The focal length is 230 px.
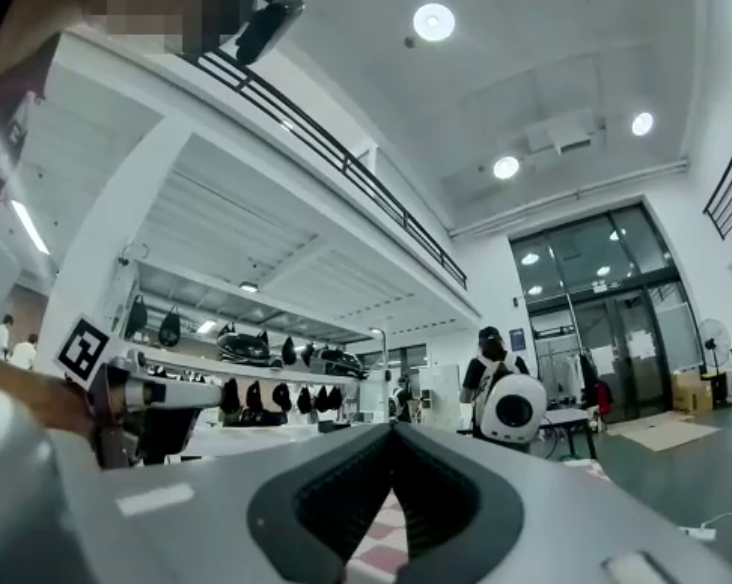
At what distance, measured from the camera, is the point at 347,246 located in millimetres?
2222

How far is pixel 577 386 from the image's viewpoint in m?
2.664

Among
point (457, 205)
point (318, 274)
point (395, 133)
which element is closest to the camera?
point (318, 274)

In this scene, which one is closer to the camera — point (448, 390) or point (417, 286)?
point (417, 286)

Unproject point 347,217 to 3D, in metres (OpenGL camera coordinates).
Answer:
(-0.175, 0.670, -2.029)

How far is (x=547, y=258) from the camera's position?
4159 mm

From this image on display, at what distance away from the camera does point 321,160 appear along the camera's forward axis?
69.94 inches

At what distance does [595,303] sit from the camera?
3.170m

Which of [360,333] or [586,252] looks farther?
[586,252]

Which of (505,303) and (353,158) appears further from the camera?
(505,303)

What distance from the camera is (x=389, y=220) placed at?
92.67 inches

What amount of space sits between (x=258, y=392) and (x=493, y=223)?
542.0cm

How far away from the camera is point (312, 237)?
7.955 ft

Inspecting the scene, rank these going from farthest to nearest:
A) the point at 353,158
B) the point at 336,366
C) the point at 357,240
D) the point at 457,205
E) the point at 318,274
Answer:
the point at 457,205 → the point at 318,274 → the point at 353,158 → the point at 357,240 → the point at 336,366

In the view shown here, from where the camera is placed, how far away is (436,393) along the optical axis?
414.6 cm

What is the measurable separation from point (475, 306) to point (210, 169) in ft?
14.515

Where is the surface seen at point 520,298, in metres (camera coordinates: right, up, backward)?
(3.178, -0.093, -4.070)

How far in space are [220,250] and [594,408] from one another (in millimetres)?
5900

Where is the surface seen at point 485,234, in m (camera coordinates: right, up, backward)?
(2.891, 1.476, -5.064)

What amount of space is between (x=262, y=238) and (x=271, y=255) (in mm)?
300

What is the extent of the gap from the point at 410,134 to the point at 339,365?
4240 millimetres

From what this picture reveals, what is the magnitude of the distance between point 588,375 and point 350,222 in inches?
174.09

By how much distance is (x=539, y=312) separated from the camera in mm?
3898
